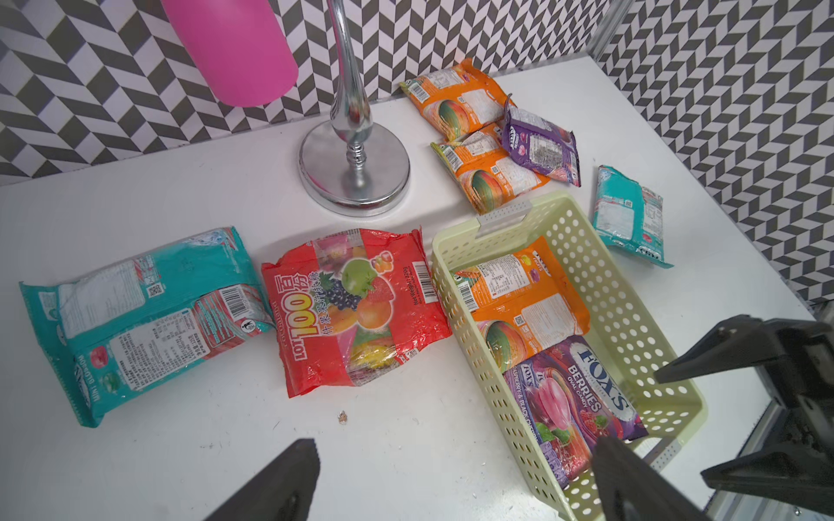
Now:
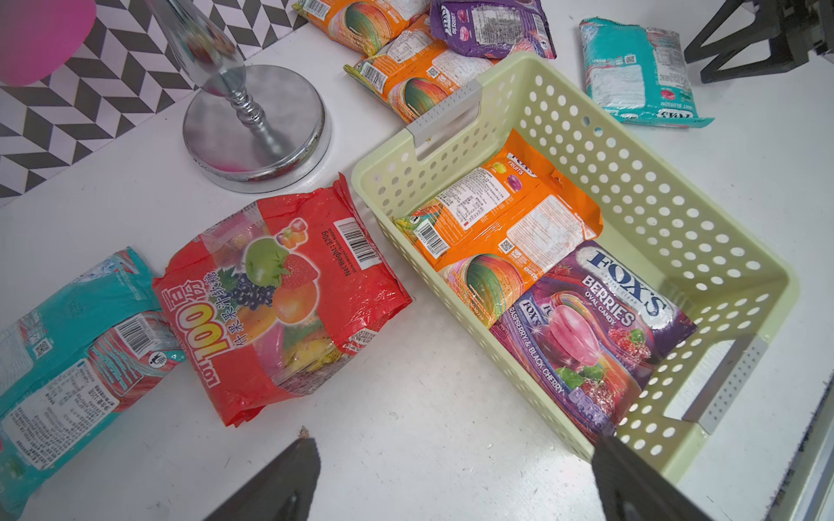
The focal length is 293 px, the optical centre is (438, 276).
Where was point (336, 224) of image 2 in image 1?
[414, 264]
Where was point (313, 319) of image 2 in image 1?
[383, 330]
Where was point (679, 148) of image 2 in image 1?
[649, 280]
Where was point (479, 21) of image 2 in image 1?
[534, 145]
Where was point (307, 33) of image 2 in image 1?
[404, 104]
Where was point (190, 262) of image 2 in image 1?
[301, 260]
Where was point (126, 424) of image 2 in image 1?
[198, 370]
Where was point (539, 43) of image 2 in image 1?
[571, 173]
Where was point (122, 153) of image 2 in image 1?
[241, 149]
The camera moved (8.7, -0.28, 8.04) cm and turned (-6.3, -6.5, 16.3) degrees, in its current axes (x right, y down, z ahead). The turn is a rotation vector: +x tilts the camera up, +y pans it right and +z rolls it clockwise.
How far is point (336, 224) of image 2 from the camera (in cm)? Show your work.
Match in image 1: (414, 264)
Lens distortion: small
Without the rotation = (414, 264) rotated by (6.3, 6.5, -16.3) degrees = (440, 235)
Disparity in x = 440 - 336 = 104 px
Pixels from centre = 440 - 438 = 2 px
Depth = (focal length * move right - pixels from centre * move ahead) / disparity = (293 * 8.7 - 2 * 8.04) / 104 = (2549.1 - 16.08) / 104 = 2533.02 / 104 = 24.4 cm
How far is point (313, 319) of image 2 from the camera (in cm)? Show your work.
Match in image 1: (383, 330)
Lens distortion: small
Without the rotation = (383, 330) rotated by (6.3, 6.5, -16.3) degrees = (429, 305)
Disparity in x = 429 - 313 = 116 px
Pixels from centre = 429 - 438 = -9 px
Depth = (focal length * move right - pixels from centre * move ahead) / disparity = (293 * 8.7 - (-9) * 8.04) / 116 = (2549.1 - (-72.36)) / 116 = 2621.46 / 116 = 22.6 cm
